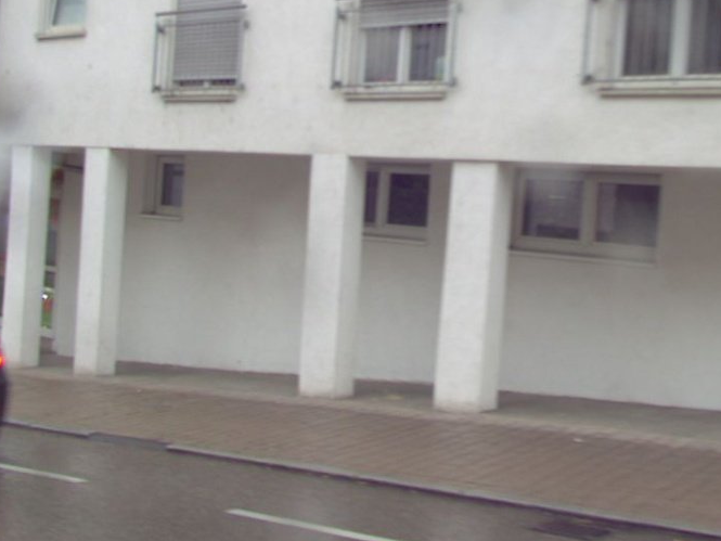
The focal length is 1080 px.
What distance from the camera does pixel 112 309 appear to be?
1477 centimetres

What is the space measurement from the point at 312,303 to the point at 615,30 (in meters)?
5.98

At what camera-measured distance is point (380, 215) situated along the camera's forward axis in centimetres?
1365

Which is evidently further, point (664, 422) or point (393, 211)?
point (393, 211)

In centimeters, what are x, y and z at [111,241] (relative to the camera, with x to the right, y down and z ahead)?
(-334, -40, 1468)

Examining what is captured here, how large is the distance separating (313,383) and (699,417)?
13.4 ft

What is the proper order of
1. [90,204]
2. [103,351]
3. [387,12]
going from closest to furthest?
[387,12]
[103,351]
[90,204]

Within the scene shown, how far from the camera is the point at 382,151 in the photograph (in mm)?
11280

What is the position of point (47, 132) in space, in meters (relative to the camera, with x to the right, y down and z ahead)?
(-4.41, -1.90, 15.43)

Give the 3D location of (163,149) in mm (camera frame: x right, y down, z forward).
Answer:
(-2470, -1500, 13719)

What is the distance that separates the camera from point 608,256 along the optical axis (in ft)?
37.8

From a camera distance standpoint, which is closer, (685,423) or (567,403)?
(685,423)

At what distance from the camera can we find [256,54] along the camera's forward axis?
1255 centimetres

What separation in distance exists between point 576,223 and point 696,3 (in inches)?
125

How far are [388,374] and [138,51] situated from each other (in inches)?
204

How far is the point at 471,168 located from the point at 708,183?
2.91 m

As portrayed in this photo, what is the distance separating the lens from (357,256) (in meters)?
11.8

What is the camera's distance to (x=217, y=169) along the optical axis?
50.5 ft

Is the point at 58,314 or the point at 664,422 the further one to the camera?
the point at 58,314

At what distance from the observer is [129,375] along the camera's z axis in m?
15.5

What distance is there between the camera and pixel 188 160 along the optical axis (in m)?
15.8

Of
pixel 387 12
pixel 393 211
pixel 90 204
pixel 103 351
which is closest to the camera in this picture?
pixel 387 12

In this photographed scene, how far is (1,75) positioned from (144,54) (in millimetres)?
3471
